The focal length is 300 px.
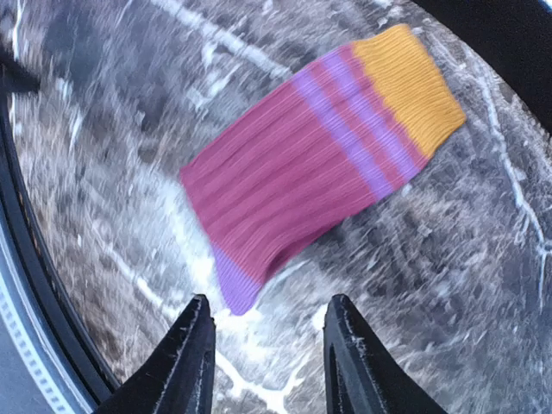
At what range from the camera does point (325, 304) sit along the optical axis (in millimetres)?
169

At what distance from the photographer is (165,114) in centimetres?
18.6

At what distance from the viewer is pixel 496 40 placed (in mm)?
129

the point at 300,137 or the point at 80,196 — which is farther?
the point at 80,196

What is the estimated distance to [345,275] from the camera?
0.550 ft

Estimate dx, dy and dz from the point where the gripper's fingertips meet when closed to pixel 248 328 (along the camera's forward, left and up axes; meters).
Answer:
(0.096, 0.013, -0.046)

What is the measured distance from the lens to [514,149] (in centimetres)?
15.0

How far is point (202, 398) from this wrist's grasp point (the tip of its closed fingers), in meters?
0.031

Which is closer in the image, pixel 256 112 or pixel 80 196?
pixel 256 112

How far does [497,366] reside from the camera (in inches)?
5.85

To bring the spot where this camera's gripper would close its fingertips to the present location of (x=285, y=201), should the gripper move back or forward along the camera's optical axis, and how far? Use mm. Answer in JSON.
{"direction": "forward", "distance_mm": 77}

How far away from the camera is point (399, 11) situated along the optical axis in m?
0.163

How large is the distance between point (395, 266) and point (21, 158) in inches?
12.79

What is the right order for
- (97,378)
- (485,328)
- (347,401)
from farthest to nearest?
(97,378)
(485,328)
(347,401)

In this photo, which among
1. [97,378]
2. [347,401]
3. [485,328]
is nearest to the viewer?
[347,401]

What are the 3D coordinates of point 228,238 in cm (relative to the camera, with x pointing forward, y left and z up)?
(16.3, 2.2, -1.7)

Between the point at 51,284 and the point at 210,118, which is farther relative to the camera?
the point at 51,284

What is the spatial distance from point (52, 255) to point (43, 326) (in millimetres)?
73

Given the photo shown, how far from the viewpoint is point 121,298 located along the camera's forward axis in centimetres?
19.1

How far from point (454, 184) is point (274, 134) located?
115mm

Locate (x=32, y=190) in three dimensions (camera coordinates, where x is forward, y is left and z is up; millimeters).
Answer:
(207, 211, 16)

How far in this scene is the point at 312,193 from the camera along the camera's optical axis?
0.158 meters

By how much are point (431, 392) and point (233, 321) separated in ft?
0.489

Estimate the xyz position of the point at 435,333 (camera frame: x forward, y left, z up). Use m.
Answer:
(0.158, -0.108, -0.081)

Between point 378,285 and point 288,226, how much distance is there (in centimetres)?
6.7

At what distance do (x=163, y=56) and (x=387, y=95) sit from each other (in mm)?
156

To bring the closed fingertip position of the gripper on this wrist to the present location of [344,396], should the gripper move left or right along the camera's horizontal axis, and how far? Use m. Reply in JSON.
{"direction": "right", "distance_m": 0.019}
